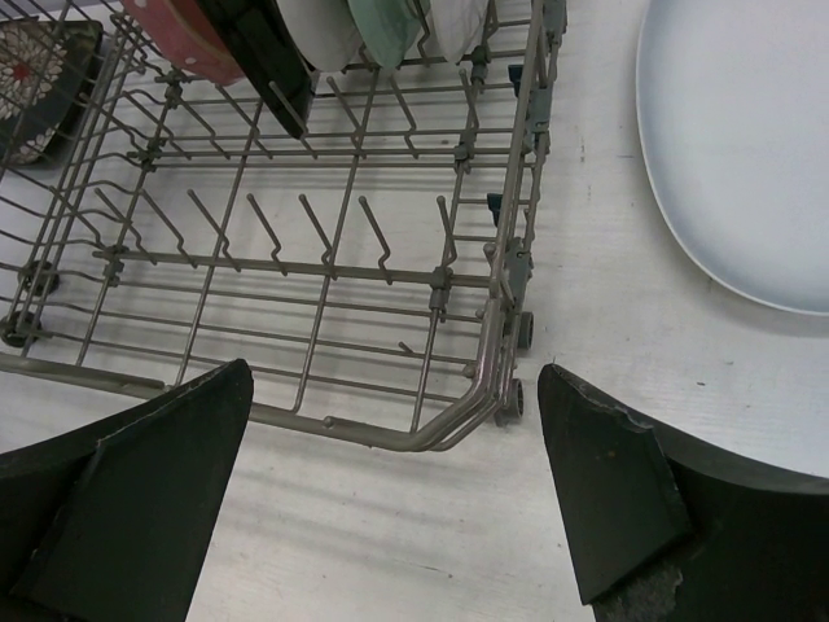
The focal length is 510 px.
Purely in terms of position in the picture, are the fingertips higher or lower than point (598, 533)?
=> The fingertips are higher in the picture.
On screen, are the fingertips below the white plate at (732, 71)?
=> Yes.
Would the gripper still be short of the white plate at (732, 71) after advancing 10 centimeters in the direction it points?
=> yes
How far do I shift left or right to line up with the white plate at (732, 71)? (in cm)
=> Around 23.8 centimeters to the right.
